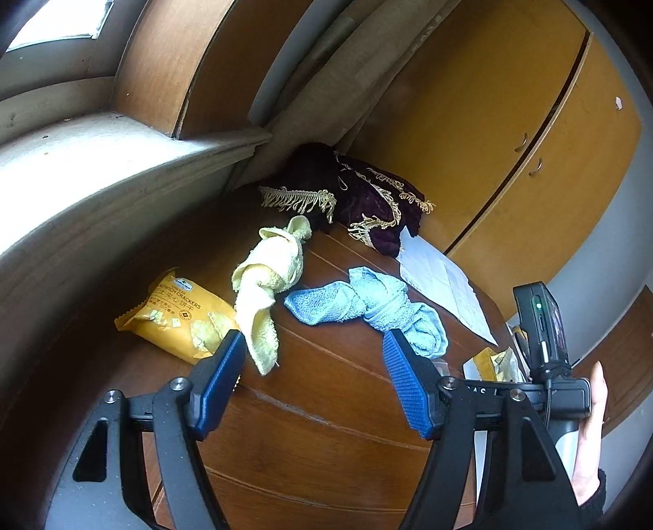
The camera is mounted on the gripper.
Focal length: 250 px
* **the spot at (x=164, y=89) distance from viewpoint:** 118 millimetres
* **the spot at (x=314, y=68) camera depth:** 243 millimetres
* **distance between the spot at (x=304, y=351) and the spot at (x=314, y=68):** 322 millimetres
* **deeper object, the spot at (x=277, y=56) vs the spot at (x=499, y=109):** the spot at (x=499, y=109)
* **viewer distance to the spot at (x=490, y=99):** 399 millimetres
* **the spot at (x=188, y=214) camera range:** 238 millimetres
